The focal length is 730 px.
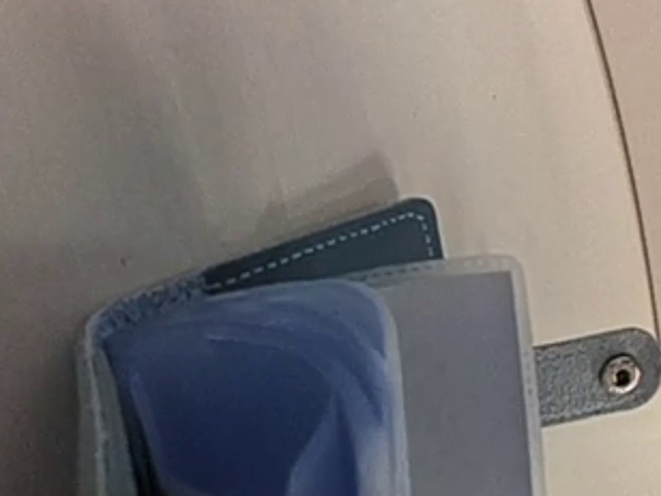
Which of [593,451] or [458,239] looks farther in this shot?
[593,451]

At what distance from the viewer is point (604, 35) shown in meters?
0.25

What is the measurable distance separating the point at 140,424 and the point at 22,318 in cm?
2.2

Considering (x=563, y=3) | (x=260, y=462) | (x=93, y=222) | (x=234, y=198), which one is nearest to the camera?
(x=260, y=462)

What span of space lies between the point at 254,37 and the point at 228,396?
0.07 metres

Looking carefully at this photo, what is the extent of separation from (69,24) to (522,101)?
140mm

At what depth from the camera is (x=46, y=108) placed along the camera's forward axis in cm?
9.1

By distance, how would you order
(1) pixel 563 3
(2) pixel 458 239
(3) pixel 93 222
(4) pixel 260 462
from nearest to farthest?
(4) pixel 260 462 → (3) pixel 93 222 → (2) pixel 458 239 → (1) pixel 563 3

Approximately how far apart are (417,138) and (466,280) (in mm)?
61

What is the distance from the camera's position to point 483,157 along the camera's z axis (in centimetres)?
18.0

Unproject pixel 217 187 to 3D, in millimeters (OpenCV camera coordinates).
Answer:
(-18, -9, 114)

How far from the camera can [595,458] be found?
240 millimetres

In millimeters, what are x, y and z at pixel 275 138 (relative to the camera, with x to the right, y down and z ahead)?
(-9, -19, 124)

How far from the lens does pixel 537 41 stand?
0.696 feet

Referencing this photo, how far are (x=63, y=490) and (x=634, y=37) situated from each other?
0.23 metres

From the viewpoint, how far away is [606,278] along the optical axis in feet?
0.81

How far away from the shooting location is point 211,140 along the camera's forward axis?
113 mm

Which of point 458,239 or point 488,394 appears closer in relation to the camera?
point 488,394

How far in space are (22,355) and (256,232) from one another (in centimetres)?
4.5

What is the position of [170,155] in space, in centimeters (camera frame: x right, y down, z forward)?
(-2.4, -1.4, 10.7)

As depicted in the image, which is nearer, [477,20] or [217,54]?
[217,54]

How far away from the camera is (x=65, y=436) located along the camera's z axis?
0.297ft

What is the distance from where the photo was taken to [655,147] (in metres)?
0.25
